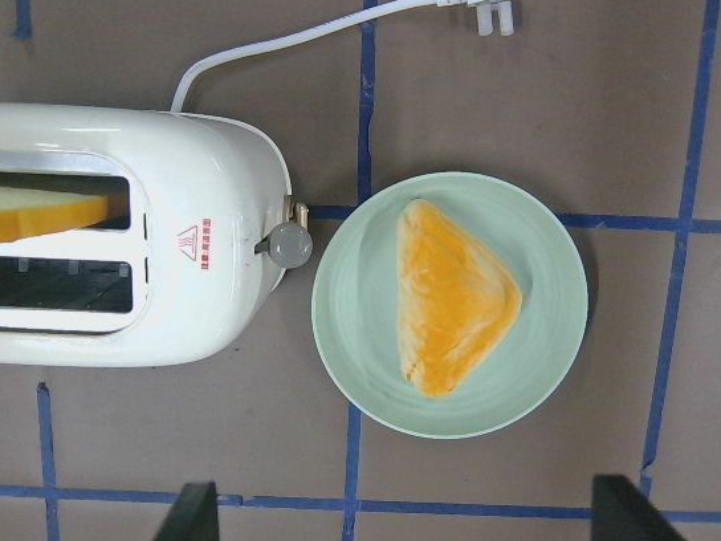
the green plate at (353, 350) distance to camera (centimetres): 46.5
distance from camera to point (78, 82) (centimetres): 43.5
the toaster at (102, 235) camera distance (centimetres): 29.9
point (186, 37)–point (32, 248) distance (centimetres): 20.3
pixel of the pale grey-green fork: Not in view.
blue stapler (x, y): Blue stapler not found.
